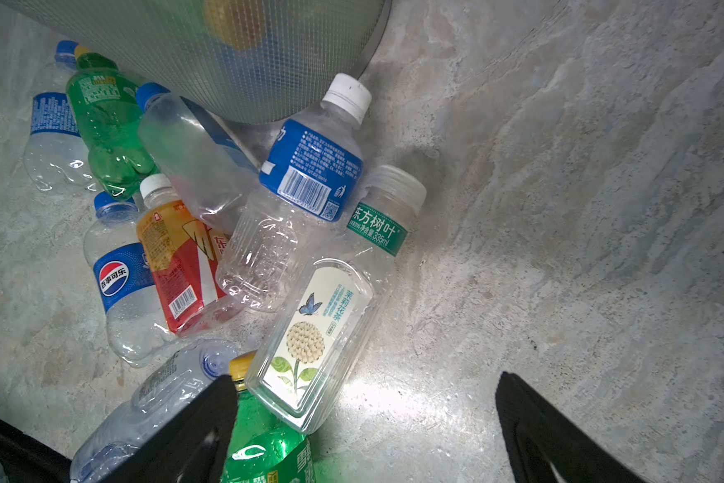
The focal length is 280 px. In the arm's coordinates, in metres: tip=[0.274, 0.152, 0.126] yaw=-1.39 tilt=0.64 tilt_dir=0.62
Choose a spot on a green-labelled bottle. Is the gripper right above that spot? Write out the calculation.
Green-labelled bottle: pixel (101, 92)
Where the gripper would land: (410, 319)
Offset right in the image: about -0.265 m
Offset up in the image: about 0.182 m
Image right, in the arm's axes = (cos(yaw), sin(yaw)) = (cos(-1.39), sin(-1.39)) = (0.180, -0.984)
Image up, in the arm's axes = (-sin(yaw), cos(yaw)) = (0.984, 0.180)
Move = offset right * image right + offset up * image up = -0.265 * (0.180, -0.984) + 0.182 * (0.984, 0.180) = (0.131, 0.294) m
Goal = tip + move = (0.274, 0.152) + (0.131, 0.294) = (0.405, 0.446) m
Distance to move = sqrt(0.131^2 + 0.294^2) = 0.322 m
Lined up (within 0.02 m)? 0.322 >= 0.02, so no
